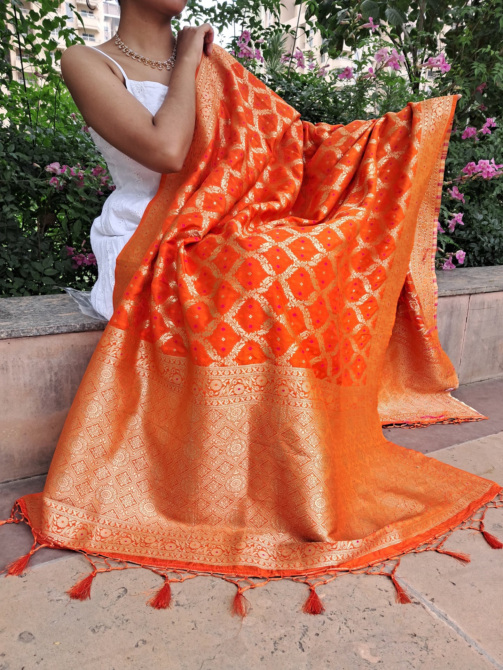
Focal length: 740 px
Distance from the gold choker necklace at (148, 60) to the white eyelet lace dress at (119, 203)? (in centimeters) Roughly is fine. Around 29 cm.
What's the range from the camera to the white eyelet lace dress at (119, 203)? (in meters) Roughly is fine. Around 1.48 m.
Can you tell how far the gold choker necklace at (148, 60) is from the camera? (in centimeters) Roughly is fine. Around 147 cm.
